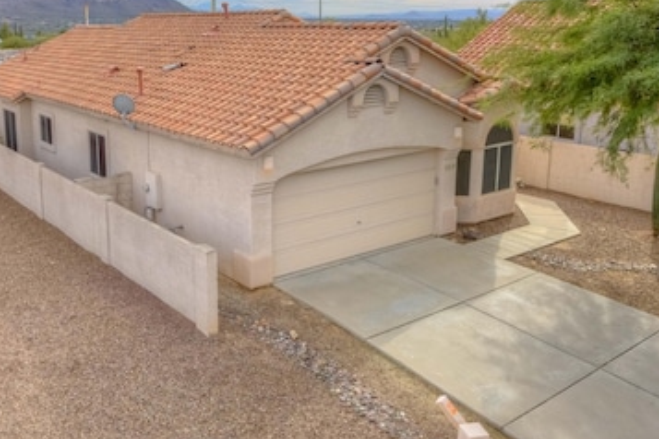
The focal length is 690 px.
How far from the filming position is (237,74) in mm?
14742

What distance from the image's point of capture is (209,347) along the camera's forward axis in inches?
388

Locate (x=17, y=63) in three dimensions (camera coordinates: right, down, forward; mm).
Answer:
(-11288, -5639, 24344)

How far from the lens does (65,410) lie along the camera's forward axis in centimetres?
809

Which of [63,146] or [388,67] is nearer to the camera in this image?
[388,67]

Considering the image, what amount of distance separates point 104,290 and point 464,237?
26.5 feet

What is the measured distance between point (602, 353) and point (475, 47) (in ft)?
43.0

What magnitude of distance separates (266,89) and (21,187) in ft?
25.3

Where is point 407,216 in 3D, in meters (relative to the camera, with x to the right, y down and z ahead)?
(1.66, -0.06, 14.95)

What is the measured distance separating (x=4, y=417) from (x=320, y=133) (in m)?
7.01

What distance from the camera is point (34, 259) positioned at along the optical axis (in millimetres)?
13208

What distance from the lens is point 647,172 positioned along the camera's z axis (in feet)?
61.0

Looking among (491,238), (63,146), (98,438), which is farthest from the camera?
(63,146)

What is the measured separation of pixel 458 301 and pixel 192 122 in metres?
5.90

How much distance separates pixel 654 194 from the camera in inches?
631

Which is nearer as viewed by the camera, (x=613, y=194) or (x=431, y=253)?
(x=431, y=253)

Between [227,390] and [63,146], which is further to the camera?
[63,146]

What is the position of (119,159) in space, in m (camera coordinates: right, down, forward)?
(-4.94, -1.41, 15.86)

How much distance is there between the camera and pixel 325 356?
9.82 m

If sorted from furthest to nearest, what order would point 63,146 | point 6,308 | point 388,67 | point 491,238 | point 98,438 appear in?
point 63,146
point 491,238
point 388,67
point 6,308
point 98,438

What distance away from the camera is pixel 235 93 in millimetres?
13718

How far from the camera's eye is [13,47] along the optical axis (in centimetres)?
5567

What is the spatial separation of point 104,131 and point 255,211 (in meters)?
6.58
